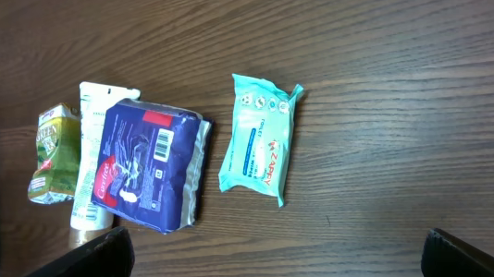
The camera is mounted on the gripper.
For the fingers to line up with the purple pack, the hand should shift 13.0 cm left.
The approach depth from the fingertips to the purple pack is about 20.9 cm.
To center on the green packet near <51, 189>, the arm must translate left.
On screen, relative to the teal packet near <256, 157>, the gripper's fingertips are lower.
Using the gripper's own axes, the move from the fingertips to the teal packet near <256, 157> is 2.0 cm left, 7.6 cm down and 19.5 cm forward.
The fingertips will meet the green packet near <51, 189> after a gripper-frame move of 28.7 cm left, 15.0 cm down and 24.0 cm forward.
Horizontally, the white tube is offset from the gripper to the left.
